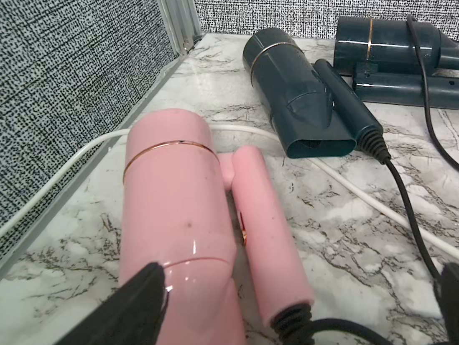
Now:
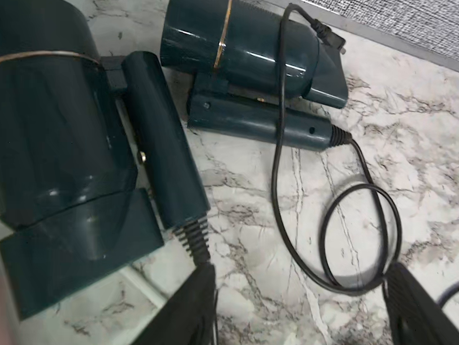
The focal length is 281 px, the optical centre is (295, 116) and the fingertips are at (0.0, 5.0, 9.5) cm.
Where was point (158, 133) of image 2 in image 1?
[339, 91]
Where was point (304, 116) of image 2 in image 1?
[442, 77]
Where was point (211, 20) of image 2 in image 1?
[362, 30]
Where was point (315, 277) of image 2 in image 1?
out of view
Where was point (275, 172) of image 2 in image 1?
[429, 122]
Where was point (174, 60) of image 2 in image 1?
[340, 65]
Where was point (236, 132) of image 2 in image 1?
[390, 96]
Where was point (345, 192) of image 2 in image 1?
out of view
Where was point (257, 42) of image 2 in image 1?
[394, 36]
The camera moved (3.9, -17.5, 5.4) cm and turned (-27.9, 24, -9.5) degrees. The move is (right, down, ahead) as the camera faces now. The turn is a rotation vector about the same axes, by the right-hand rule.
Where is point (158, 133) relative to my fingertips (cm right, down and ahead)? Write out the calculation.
Match in image 1: (339, 91)
Lens distortion: small
With the camera's turn undone = (339, 91) rotated by (27.9, -24, 9.5) degrees = (232, -71)
Shift in y = -71 - 133 = -204 px
Pixels from centre = -71 - 116 = -187 px
Depth = (focal length * move down - pixels from centre * move ahead) / shift = (281 * (-17.5) - (-187) * 5.4) / (-204) = (-4917.5 - (-1009.8)) / (-204) = -3907.7 / (-204) = 19.2 cm
Right of the camera = (x - centre x) * depth / focal length = (158 - 295) * 19.2 / 281 = -9.4 cm
Down from the camera = (y - centre y) * depth / focal length = (133 - 116) * 19.2 / 281 = 1.2 cm
From the fingertips = (right, down, depth) - fingertips = (-9.4, 1.2, 19.2) - (0.0, 5.0, 9.5) = (-9.4, -3.8, 9.7) cm
Between the fingers? no
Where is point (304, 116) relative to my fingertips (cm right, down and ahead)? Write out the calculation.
Match in image 1: (442, 77)
Lens distortion: small
With the camera's turn undone = (442, 77) rotated by (27.9, -24, 9.5) degrees = (341, -52)
Shift in y = -52 - 116 = -168 px
Pixels from centre = -52 - 116 = -168 px
Depth = (focal length * move down - pixels from centre * move ahead) / shift = (281 * (-17.5) - (-168) * 5.4) / (-168) = (-4917.5 - (-907.2)) / (-168) = -4010.3 / (-168) = 23.9 cm
Right of the camera = (x - centre x) * depth / focal length = (304 - 295) * 23.9 / 281 = 0.8 cm
Down from the camera = (y - centre y) * depth / focal length = (116 - 116) * 23.9 / 281 = 0.0 cm
From the fingertips = (right, down, depth) - fingertips = (0.8, 0.0, 23.9) - (0.0, 5.0, 9.5) = (0.8, -5.0, 14.4) cm
Between the fingers? no
